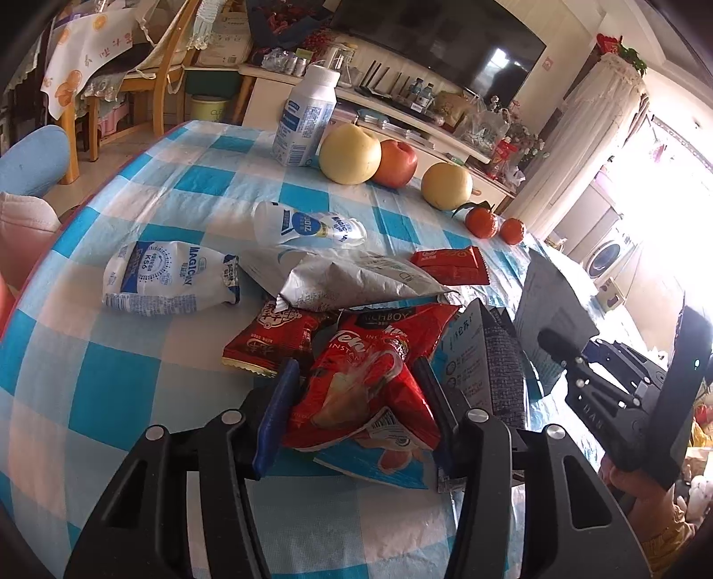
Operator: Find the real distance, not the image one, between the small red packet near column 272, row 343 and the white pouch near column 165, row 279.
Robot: Roughly 7.9 cm in a straight line.
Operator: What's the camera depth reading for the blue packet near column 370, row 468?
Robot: Approximately 11.8 cm.
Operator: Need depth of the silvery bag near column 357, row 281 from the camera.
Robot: Looks like 15.7 cm.
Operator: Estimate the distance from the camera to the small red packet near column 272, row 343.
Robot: It's roughly 13.2 cm from the lens.
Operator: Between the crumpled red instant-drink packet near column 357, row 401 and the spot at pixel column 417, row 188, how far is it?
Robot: Looks like 41.2 cm.
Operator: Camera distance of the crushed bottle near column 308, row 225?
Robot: Its depth is about 19.6 cm.
